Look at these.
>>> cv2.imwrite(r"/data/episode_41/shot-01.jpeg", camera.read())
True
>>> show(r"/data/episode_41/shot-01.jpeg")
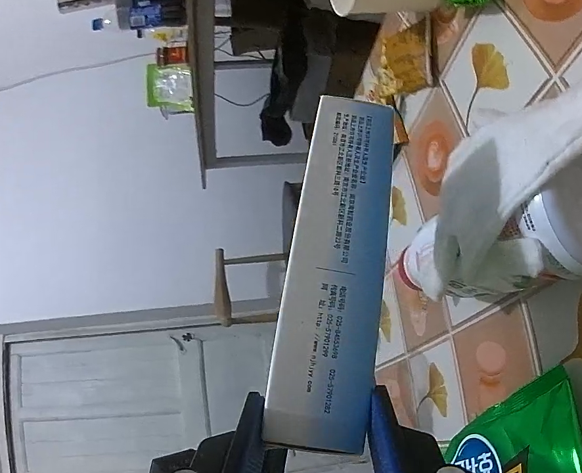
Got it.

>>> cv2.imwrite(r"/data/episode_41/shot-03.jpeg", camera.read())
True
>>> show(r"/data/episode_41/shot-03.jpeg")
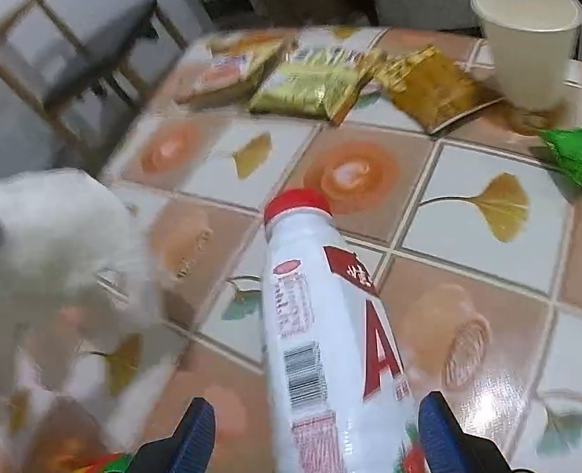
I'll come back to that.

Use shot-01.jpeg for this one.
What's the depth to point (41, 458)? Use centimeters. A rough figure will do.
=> 157 cm
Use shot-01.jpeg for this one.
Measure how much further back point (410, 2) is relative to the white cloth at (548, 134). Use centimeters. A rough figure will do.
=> 17 cm
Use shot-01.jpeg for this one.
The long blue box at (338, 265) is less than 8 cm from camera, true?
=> No
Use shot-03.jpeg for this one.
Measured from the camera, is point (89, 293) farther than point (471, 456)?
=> Yes
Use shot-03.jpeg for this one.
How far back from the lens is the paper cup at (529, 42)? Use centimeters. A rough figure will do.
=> 20 cm
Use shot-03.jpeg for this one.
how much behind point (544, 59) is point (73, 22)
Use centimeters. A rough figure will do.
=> 101 cm
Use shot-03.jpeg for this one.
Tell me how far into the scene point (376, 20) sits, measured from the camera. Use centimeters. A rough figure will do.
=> 116 cm
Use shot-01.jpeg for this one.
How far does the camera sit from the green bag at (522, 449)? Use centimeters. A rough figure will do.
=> 18 cm
